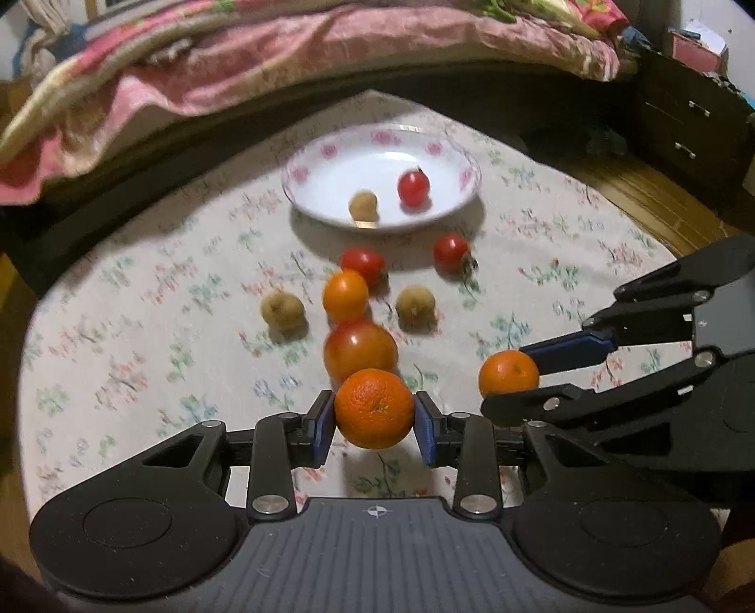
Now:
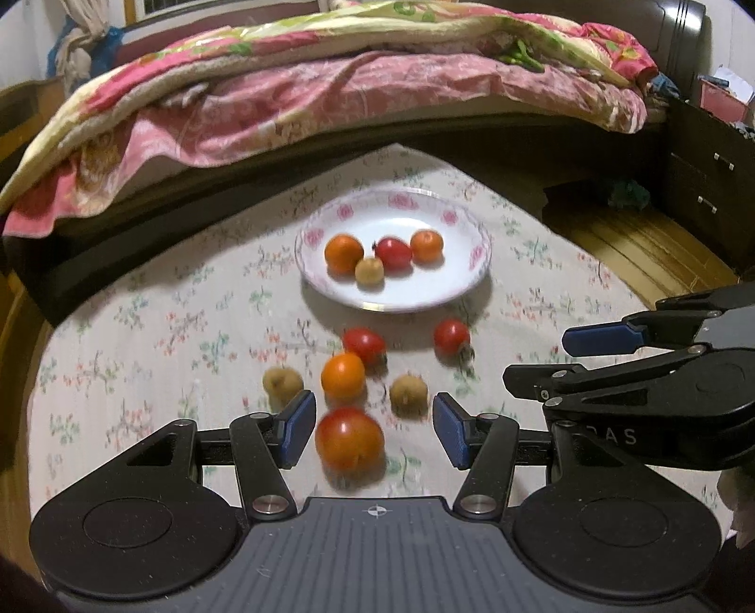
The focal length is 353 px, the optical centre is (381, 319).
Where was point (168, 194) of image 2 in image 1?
[148, 152]
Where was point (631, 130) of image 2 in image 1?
[605, 78]
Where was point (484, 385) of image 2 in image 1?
[490, 296]
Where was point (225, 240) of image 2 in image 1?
[208, 192]
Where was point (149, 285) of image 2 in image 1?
[132, 244]
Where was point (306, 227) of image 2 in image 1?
[292, 166]
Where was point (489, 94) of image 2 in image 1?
[465, 41]
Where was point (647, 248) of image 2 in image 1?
[628, 192]
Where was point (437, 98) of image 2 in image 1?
[415, 45]
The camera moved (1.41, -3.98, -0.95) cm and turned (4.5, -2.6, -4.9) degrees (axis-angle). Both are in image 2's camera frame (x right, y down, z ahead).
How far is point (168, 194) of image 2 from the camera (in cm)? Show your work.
Same point in image 1: (148, 152)
Lens distortion: too large to triangulate
Estimated depth ≈ 33.6 cm
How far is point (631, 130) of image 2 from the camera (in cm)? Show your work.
Same point in image 1: (605, 78)
Lens distortion: too large to triangulate
Estimated depth ≈ 69.2 cm
